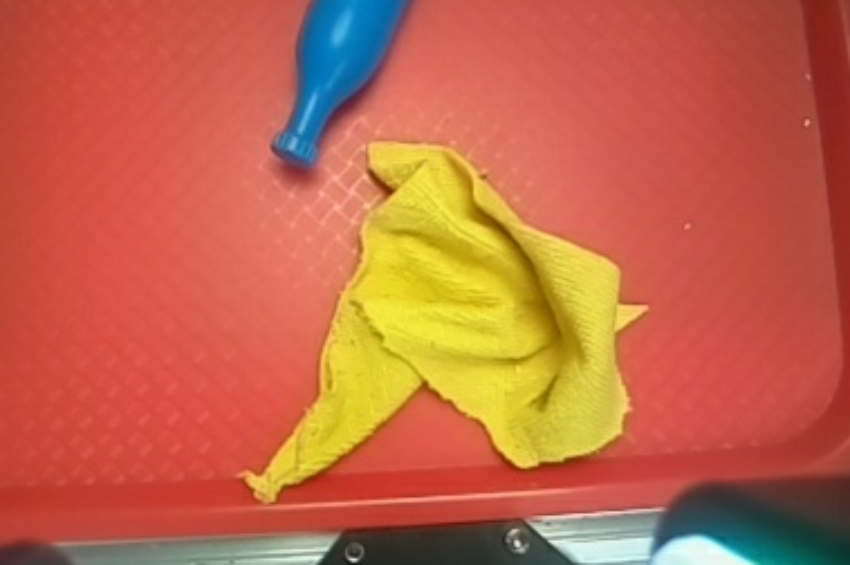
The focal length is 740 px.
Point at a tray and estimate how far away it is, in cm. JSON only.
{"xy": [111, 480], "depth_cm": 28.6}
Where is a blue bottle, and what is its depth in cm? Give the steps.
Location: (357, 14)
Opposite edges: (308, 7), (389, 44)
Size in the image = √((389 − 308)² + (44 − 7)²) = 89 px
Actual size ≈ 3.4 cm
Distance from the camera = focal length × actual size / size in the image = 740 × 3.4 / 89 = 28.3 cm
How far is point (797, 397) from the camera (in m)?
0.291
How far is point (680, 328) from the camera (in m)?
0.291
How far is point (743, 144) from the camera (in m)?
0.297
